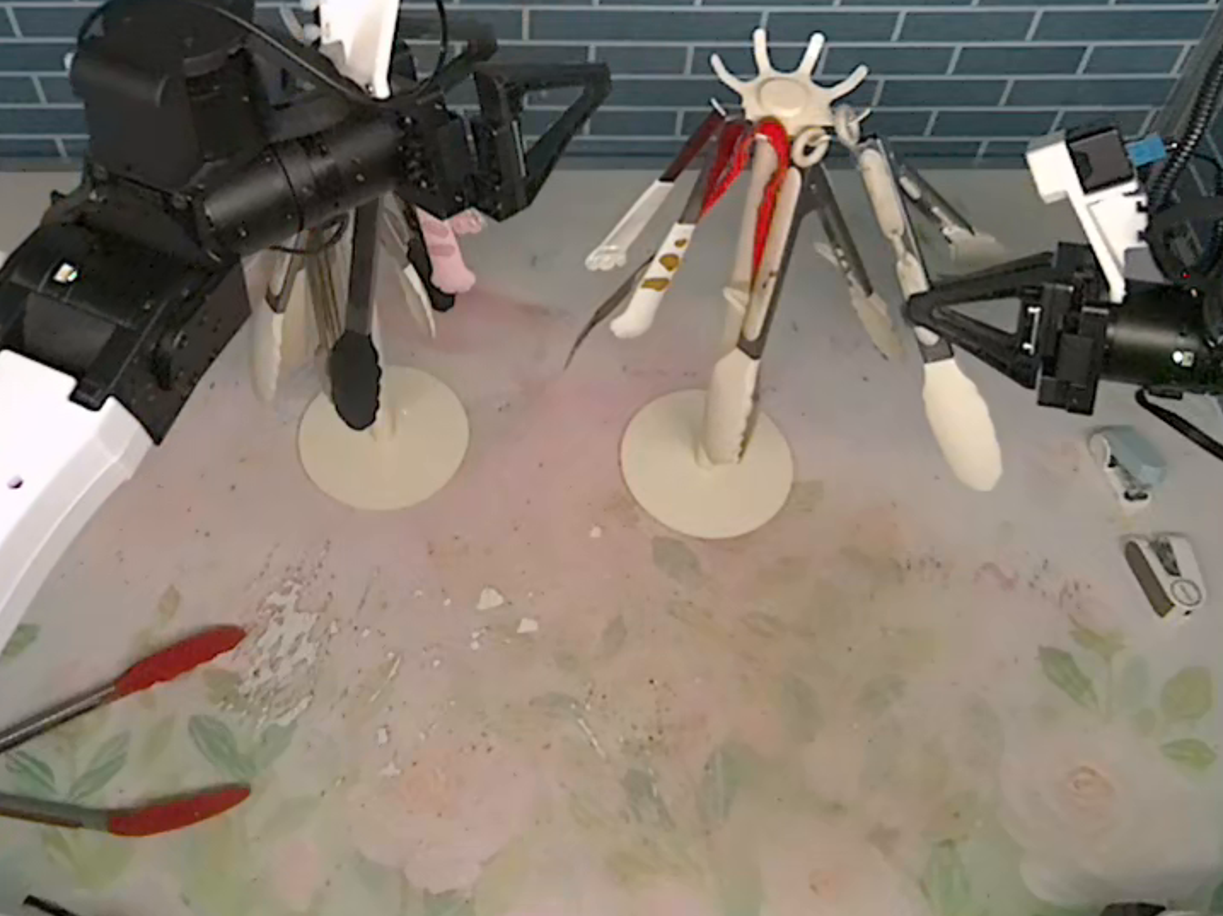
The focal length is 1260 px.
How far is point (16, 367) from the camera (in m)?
0.466
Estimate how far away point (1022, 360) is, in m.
0.687
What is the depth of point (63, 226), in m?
0.513
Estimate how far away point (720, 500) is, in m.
0.997
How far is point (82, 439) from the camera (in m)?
0.455
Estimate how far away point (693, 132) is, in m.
0.720
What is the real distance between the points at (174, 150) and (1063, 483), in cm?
81.7
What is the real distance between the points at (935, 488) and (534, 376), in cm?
34.0
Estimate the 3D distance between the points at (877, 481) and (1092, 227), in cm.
40.4
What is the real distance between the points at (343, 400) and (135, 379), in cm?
37.3
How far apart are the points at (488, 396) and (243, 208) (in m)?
0.555
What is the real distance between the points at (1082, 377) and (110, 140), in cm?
49.4
